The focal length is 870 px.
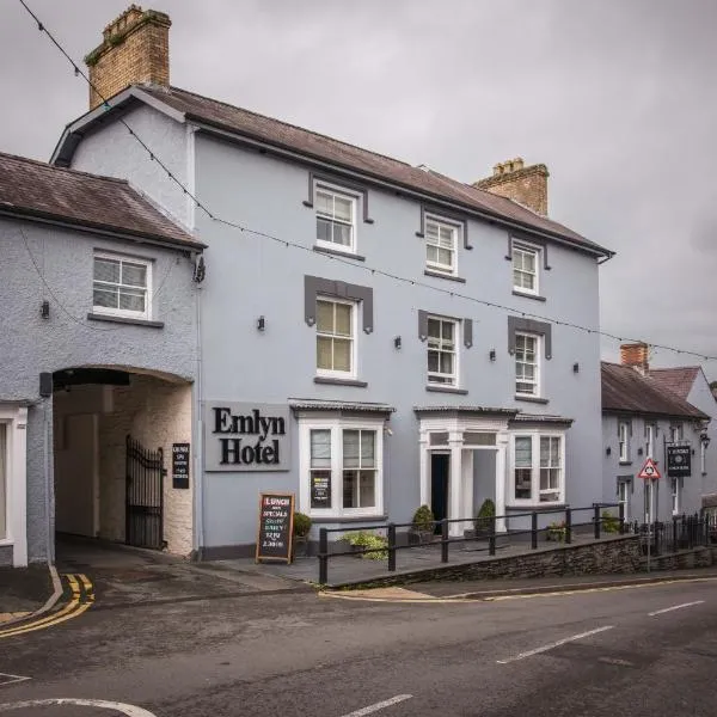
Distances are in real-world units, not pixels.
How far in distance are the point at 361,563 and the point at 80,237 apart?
8.39 metres

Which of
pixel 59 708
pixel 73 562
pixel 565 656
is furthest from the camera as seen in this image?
pixel 73 562

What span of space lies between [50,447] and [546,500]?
48.3 feet

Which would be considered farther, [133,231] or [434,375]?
[434,375]

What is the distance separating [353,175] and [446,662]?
45.3 feet

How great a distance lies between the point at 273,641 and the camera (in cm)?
1010

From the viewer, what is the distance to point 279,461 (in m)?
18.6

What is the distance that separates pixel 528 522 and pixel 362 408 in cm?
741

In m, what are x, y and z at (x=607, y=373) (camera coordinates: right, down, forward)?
(10.19, 0.61, 35.72)

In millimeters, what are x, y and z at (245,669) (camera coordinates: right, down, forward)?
(-1100, 3031, 8500)

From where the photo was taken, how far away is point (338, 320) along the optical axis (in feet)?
67.3

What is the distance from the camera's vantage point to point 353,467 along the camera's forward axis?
19.8 meters

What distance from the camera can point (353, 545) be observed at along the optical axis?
19.1 m

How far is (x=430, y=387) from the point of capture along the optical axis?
22.2m

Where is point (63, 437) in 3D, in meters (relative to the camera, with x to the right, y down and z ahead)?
(-7.26, 1.96, 21.52)

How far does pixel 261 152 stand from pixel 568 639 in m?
12.4

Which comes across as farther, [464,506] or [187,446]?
[464,506]

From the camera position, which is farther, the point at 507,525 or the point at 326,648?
the point at 507,525

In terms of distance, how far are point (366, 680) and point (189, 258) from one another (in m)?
11.2

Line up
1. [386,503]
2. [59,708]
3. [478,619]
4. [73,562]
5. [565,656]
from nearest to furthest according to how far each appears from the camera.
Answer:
[59,708] → [565,656] → [478,619] → [73,562] → [386,503]

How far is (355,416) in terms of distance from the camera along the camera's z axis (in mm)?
19688

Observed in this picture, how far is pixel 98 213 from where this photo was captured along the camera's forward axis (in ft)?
54.2

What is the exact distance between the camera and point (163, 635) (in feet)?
34.2
